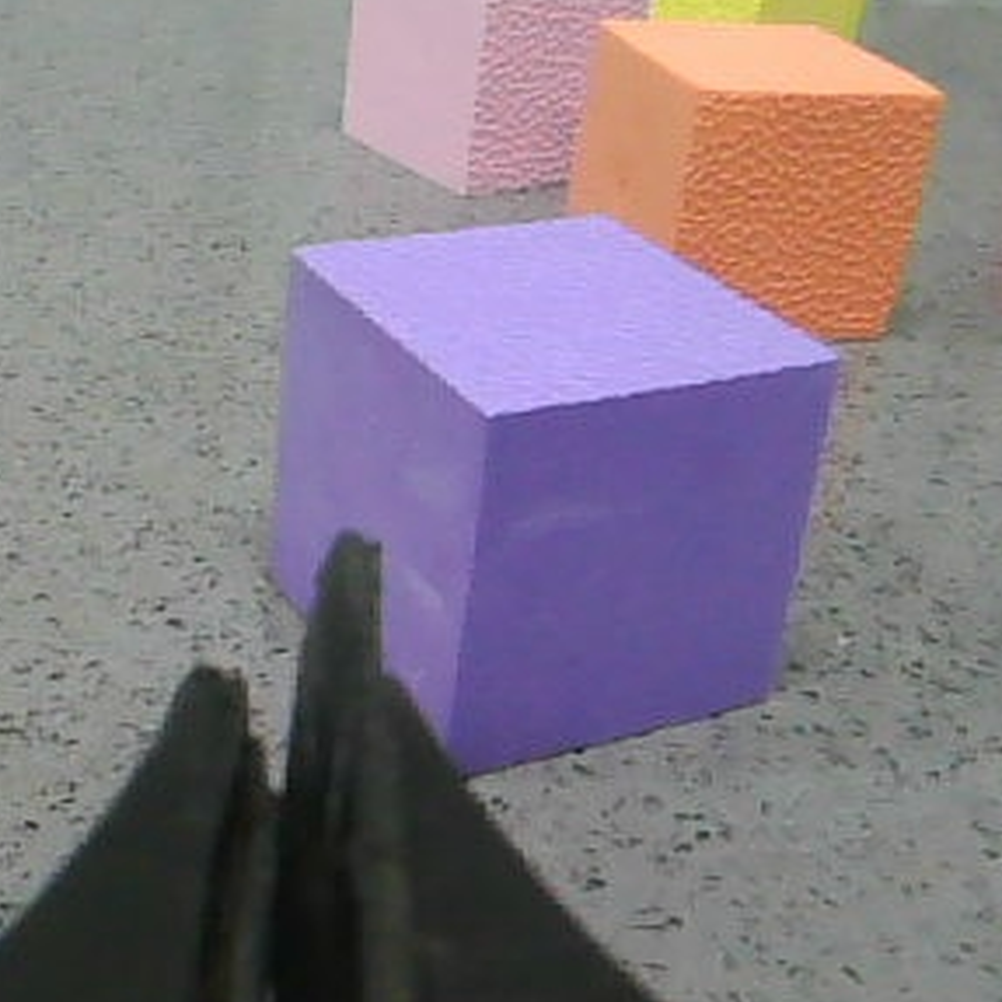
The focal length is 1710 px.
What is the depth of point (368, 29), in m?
0.494
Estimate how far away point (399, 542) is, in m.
0.242
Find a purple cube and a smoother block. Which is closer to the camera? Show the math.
Purple cube: pixel (574, 434), depth ≈ 22.4 cm
Smoother block: pixel (473, 22), depth ≈ 45.2 cm
Depths: 22.4 < 45.2
Closer to the camera: purple cube
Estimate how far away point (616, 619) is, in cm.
24.2
